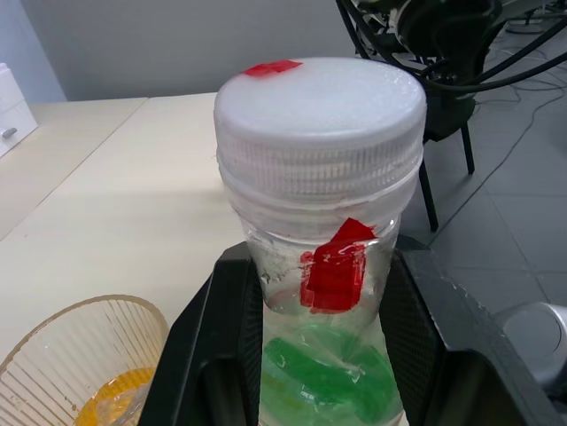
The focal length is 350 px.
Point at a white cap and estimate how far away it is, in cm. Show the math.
Pixel: (341, 108)
Endpoints: (216, 133), (422, 133)
Apparent span = 422 - 216 = 206 px
Real span ≈ 3.6 cm
Distance from the camera = focal length × real span / apparent span = 350 × 3.6 / 206 = 6.1 cm
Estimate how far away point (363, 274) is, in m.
0.07
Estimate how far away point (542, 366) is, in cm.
28.3
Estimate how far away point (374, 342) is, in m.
0.09
